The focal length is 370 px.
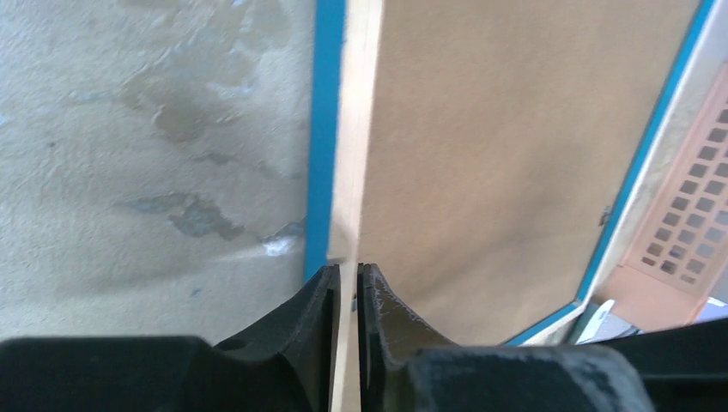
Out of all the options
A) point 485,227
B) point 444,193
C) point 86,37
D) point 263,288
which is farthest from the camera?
point 485,227

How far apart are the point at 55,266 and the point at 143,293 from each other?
1.10 inches

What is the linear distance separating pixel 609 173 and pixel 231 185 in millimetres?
314

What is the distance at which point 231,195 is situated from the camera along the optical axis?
0.449 ft

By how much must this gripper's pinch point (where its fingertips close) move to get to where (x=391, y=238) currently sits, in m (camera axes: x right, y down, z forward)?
(0.019, -0.011, 0.037)

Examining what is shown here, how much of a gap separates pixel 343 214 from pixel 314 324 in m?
0.070

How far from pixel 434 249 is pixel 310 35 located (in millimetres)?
129

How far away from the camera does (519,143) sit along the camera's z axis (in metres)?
0.219

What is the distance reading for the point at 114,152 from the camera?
0.361ft

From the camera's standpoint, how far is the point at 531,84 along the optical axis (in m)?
0.204

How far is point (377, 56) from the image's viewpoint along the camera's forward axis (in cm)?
12.9

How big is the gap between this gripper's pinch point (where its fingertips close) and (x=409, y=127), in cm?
6.8

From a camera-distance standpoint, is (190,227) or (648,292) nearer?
(190,227)

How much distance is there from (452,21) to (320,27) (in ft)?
0.199

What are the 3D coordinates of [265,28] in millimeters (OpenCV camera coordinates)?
(-34, -59, 121)

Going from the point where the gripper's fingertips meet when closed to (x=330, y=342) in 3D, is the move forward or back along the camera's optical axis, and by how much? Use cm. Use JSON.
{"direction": "back", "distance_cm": 3.7}

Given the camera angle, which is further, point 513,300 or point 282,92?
point 513,300

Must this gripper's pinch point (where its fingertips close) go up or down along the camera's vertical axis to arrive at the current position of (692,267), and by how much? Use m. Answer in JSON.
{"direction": "down", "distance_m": 0.042}

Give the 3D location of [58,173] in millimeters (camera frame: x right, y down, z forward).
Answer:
(-89, -10, 104)

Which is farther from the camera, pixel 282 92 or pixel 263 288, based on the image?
pixel 263 288

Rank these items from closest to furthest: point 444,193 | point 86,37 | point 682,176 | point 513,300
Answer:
point 86,37, point 444,193, point 513,300, point 682,176

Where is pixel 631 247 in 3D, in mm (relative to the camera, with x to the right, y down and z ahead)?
(339, 49, 472)

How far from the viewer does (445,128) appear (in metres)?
0.177

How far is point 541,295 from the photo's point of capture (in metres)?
0.329

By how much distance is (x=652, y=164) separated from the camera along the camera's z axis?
1.297ft

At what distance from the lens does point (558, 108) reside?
0.749ft

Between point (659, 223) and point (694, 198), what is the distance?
45 mm
